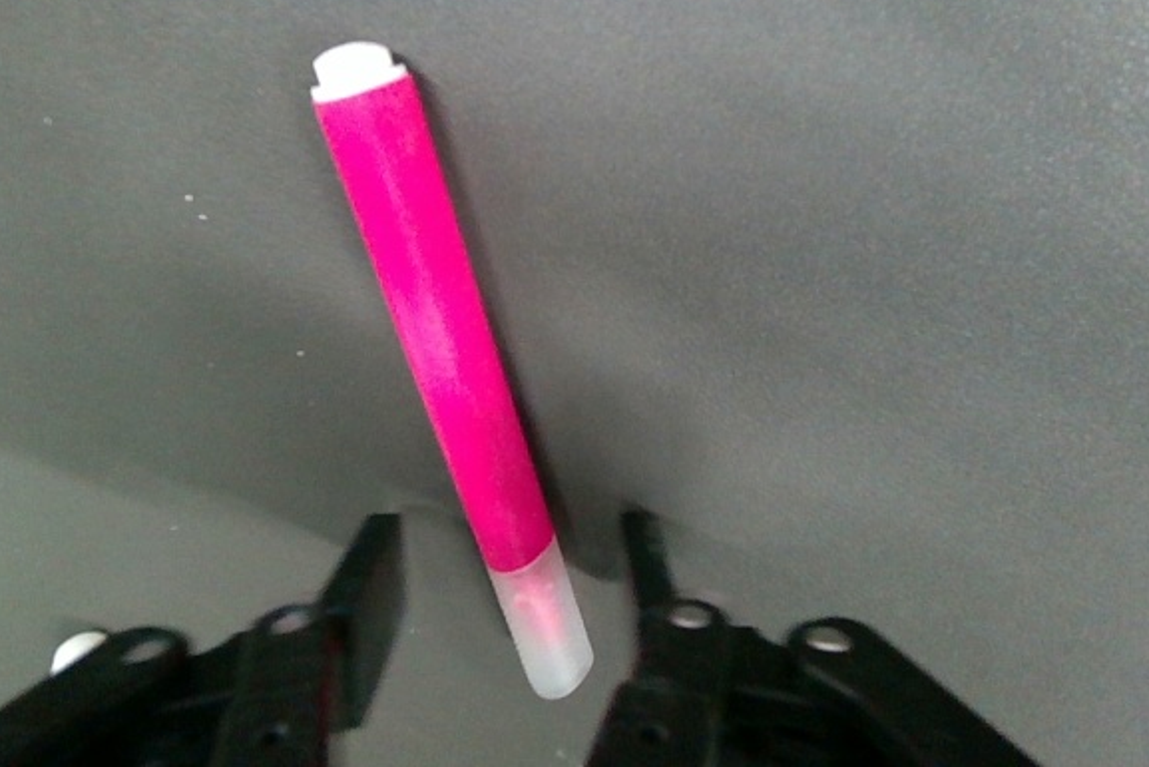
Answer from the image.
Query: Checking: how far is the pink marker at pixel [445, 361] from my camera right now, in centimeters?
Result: 13.2 cm
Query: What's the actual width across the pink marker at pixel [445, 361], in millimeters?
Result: 16 mm
